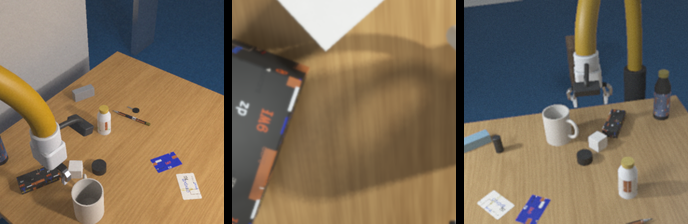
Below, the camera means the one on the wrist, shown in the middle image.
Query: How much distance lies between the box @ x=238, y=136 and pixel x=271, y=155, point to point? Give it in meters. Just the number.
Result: 0.021
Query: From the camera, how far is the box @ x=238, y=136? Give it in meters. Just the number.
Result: 0.198
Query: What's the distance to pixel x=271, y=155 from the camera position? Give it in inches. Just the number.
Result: 7.9
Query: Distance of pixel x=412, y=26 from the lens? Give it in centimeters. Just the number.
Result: 19.1
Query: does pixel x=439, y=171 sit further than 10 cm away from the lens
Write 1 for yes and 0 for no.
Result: 1
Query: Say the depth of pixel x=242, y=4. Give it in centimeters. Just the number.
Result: 19.4
